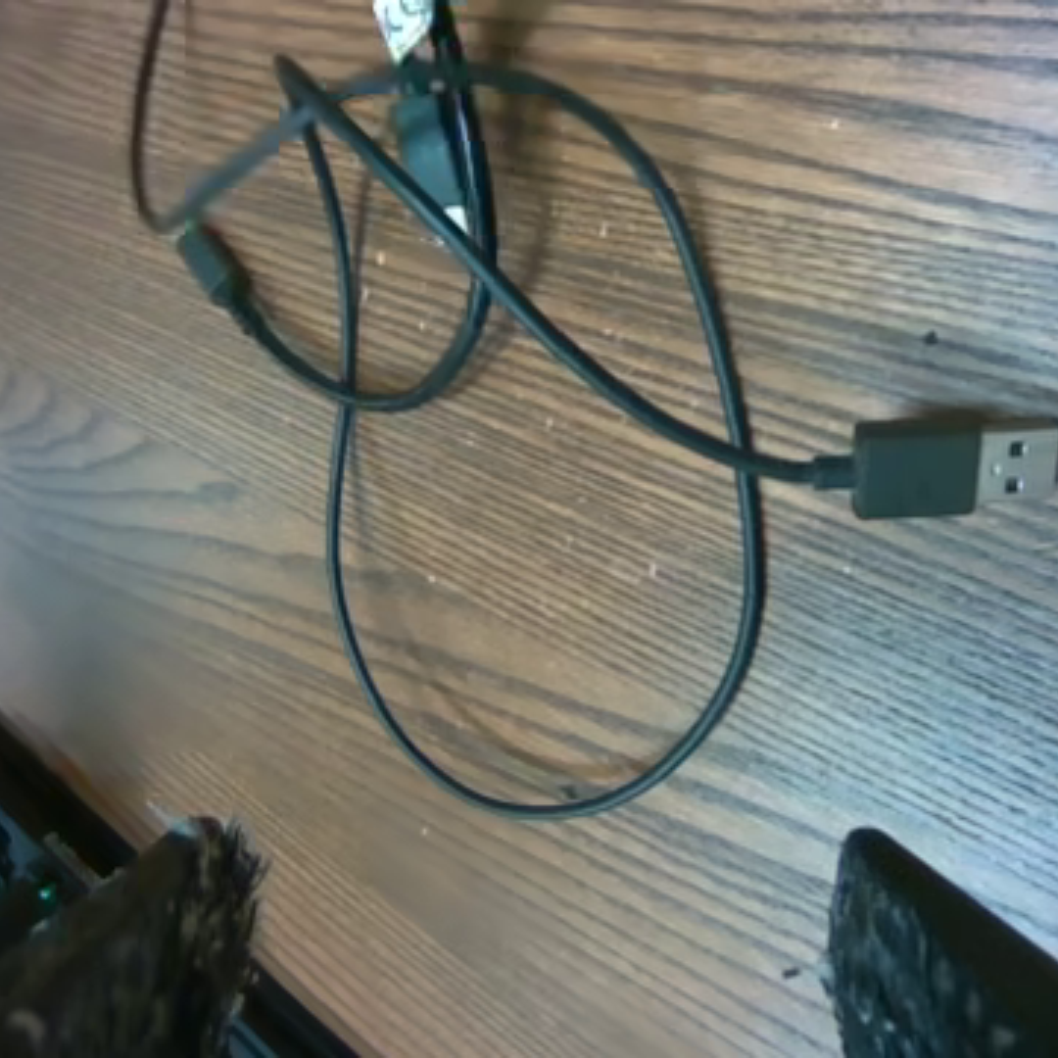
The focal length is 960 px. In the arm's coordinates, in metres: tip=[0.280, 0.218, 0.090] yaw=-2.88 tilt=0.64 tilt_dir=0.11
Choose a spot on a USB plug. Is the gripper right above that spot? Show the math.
USB plug: pixel (959, 465)
Where the gripper would land: (887, 571)
Error right in the image ≈ 0.013 m
Error up in the image ≈ 0.025 m
Image right, in the arm's axes = (cos(yaw), sin(yaw)) = (cos(-2.88), sin(-2.88)) = (-0.966, -0.259)
Image up, in the arm's axes = (-sin(yaw), cos(yaw)) = (0.259, -0.966)
Move = error right × image right + error up × image up = 0.013 × (-0.966, -0.259) + 0.025 × (0.259, -0.966) = (-0.006, -0.028) m
New position = tip + move = (0.280, 0.218) + (-0.006, -0.028) = (0.274, 0.190) m
Distance to move = √((-0.006)² + (-0.028)²) = 0.029 m
Lined up (within 0.02 m)? 0.029 ≥ 0.02, so no
